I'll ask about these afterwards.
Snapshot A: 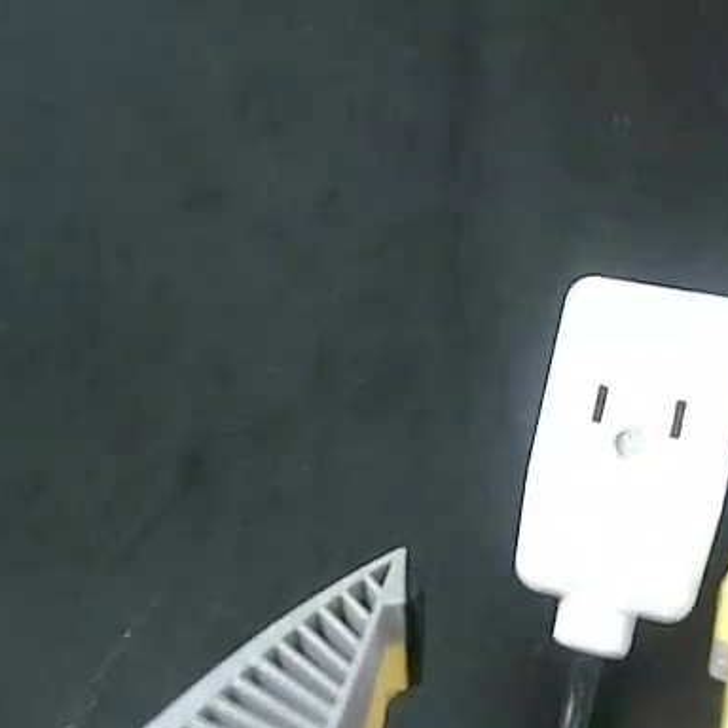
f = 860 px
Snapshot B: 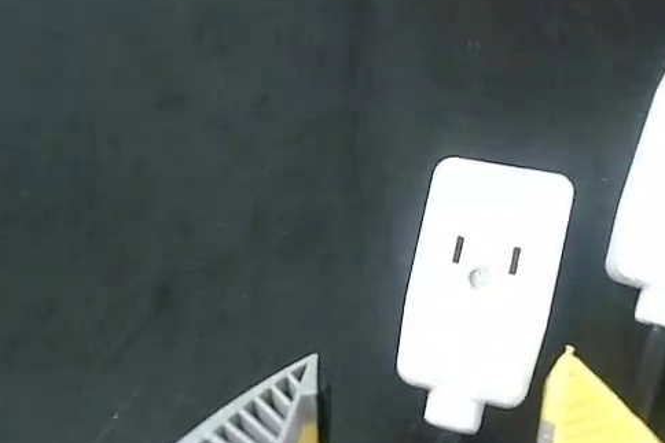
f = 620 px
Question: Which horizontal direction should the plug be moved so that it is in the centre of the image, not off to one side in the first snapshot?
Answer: left

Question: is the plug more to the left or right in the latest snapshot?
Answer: right

